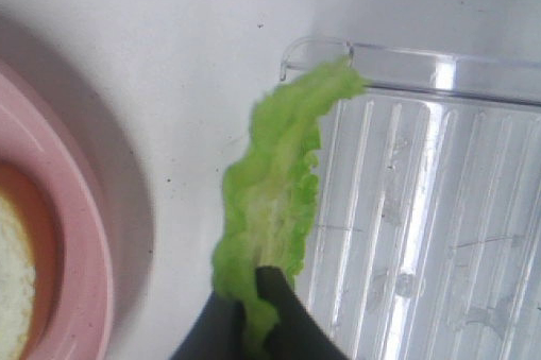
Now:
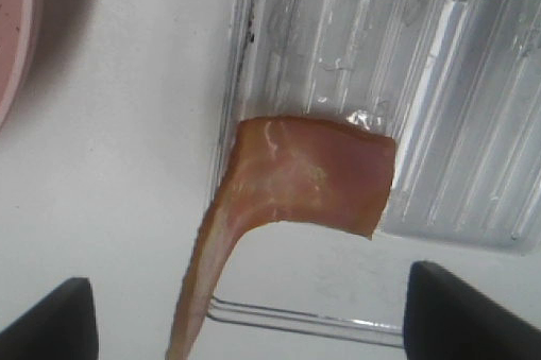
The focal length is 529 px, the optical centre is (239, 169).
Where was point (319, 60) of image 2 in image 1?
hidden
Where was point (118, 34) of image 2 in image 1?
[161, 323]
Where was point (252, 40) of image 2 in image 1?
hidden
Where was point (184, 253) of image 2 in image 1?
out of view
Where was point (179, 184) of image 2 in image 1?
out of view
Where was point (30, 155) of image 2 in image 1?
out of view
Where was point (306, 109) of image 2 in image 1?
out of view
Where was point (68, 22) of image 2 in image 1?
[126, 316]
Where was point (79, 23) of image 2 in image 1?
[134, 317]
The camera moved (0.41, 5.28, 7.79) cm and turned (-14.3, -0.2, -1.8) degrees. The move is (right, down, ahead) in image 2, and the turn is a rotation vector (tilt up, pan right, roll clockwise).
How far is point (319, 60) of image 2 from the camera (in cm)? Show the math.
Match in image 1: hidden, so can't triangulate
Depth ≈ 18.3 cm
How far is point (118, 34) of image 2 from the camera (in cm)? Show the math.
Match in image 1: (161, 323)
Lens distortion: small
Corrected for the turn = (161, 323) rotated by (14.3, 0.2, 1.8) degrees = (163, 184)
Parallax in y = 184 - 34 = 150 px
Pixels from centre = 184 - 169 = 15 px
Depth = (focal length * move down - pixels from centre * move ahead) / parallax = (529 * 5.28 - 15 * 7.79) / 150 = (2793.12 - 116.85) / 150 = 2676.27 / 150 = 17.8 cm
